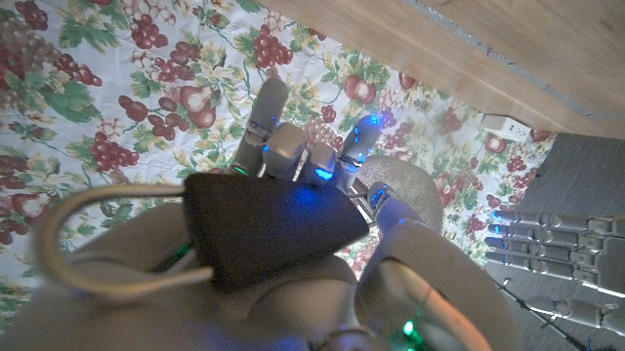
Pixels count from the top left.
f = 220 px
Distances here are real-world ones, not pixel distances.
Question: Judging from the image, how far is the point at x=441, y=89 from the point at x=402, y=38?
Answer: 298 mm.

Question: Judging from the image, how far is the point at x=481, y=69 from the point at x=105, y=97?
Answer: 767 mm.

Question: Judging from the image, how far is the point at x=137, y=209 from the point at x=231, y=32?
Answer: 449 mm.

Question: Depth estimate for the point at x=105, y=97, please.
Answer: 455 mm.

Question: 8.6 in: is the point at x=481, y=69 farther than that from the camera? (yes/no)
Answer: Yes.

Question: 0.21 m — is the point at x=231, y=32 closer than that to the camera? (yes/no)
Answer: No.

